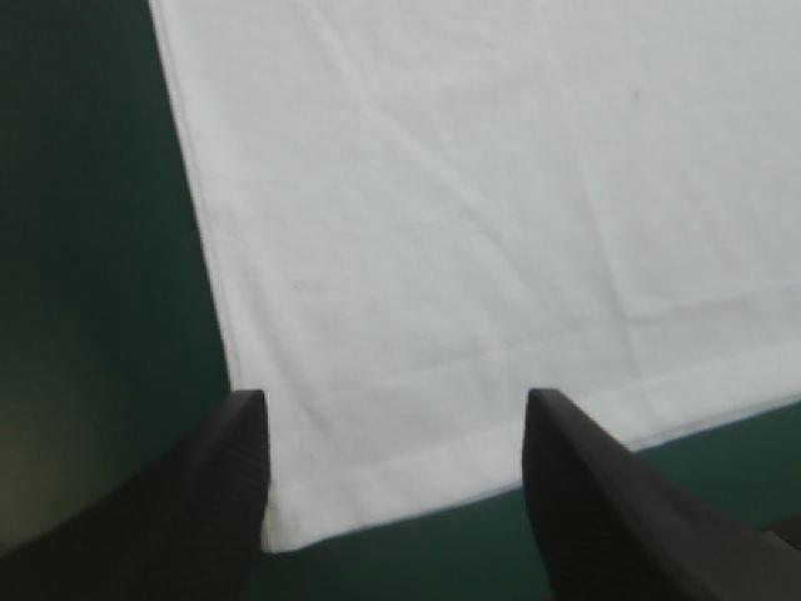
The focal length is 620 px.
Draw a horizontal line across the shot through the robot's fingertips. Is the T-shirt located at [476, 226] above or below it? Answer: The T-shirt located at [476, 226] appears above the robot's fingertips in the shot.
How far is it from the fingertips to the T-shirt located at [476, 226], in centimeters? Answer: Distance is 14.8 centimeters.
